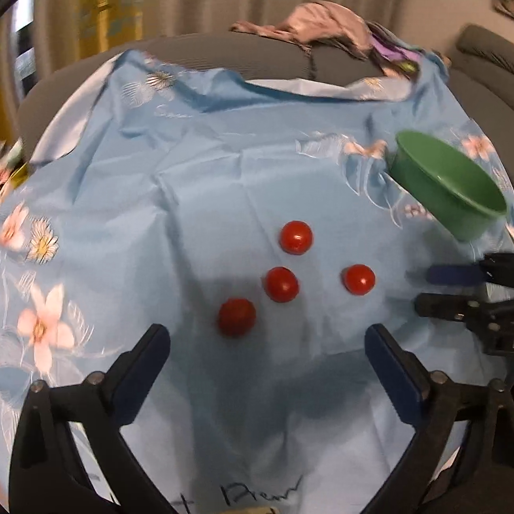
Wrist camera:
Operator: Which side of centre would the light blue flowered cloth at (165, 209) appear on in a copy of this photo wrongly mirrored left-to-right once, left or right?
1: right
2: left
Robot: 1: right
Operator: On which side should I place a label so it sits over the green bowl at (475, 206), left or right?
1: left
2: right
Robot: 2: right
